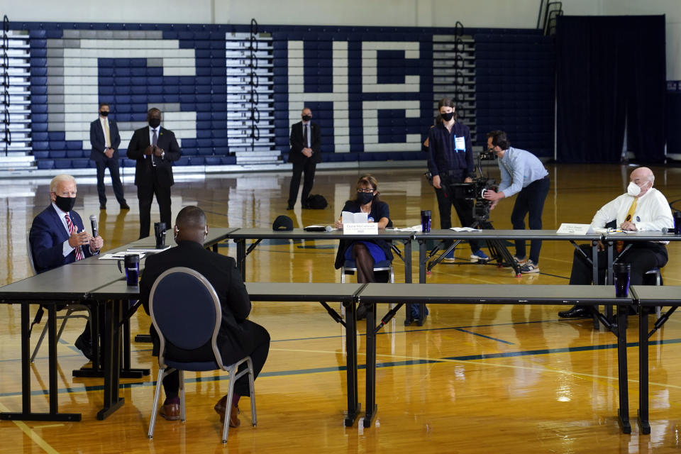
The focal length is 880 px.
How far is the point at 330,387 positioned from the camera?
4828mm

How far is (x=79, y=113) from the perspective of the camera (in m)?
20.0

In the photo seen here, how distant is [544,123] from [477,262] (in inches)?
586

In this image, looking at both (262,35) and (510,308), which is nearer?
(510,308)

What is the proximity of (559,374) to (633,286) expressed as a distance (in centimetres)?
81

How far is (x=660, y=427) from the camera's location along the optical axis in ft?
13.6

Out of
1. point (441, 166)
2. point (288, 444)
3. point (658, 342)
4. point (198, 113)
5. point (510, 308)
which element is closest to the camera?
point (288, 444)

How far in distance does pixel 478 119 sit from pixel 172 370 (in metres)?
18.9

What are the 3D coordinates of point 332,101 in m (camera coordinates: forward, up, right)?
(21.52, 3.08, -0.20)

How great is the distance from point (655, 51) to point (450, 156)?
15621 mm

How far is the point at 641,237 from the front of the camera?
6.14m

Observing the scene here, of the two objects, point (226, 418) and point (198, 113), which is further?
point (198, 113)

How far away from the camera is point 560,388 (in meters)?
4.75

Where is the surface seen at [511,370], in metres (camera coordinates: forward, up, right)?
(5.11, -0.83, 0.99)

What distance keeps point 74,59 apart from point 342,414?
17.3 metres

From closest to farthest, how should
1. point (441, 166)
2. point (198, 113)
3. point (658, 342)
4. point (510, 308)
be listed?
point (658, 342), point (510, 308), point (441, 166), point (198, 113)

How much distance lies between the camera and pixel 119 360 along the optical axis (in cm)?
454

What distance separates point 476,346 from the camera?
568cm

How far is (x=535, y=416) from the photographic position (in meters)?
4.33

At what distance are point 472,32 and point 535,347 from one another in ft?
57.7

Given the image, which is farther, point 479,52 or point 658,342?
point 479,52

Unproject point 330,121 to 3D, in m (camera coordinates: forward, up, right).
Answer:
(21.56, 2.58, -0.23)

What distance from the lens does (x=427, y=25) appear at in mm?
22219
